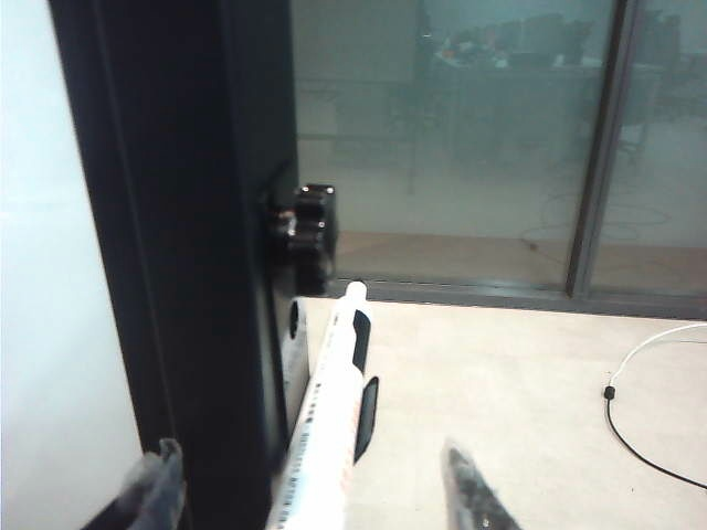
For the tool tip to get to the black clamp-like fitting at (303, 234), move it 2 mm to the left, 37 mm up and 21 mm forward.
The lateral move that lines the hand up with the pen at (326, 425) is 1 mm to the right.
The forward offset of the pen at (326, 425) from the gripper's fingertips along the tool axis is 17 mm.
